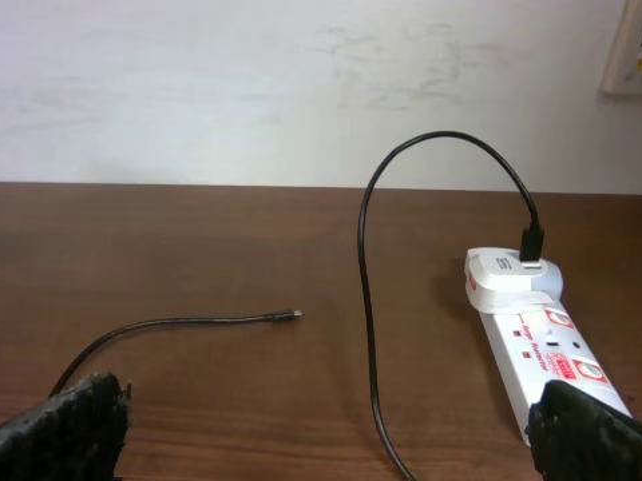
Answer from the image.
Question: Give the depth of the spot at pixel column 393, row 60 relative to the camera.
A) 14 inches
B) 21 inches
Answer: B

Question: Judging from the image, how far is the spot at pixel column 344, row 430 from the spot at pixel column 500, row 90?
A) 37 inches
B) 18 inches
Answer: B

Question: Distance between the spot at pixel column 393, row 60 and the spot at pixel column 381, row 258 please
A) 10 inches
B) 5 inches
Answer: A

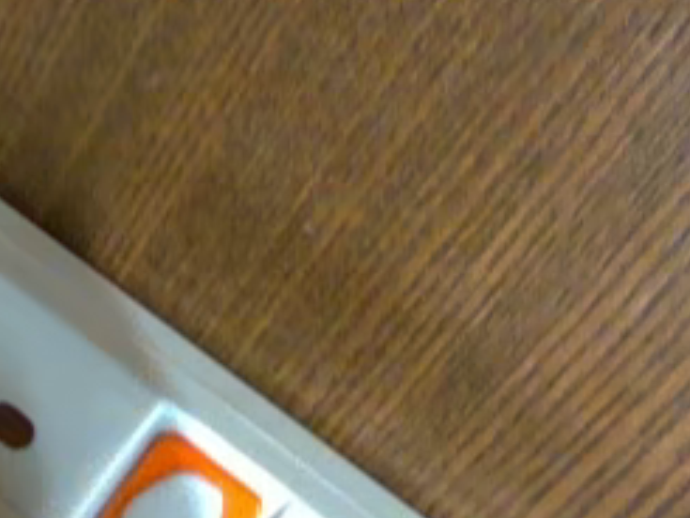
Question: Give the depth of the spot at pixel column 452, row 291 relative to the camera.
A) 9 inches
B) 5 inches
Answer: B

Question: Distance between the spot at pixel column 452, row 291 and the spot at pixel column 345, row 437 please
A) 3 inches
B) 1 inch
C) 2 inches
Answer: B

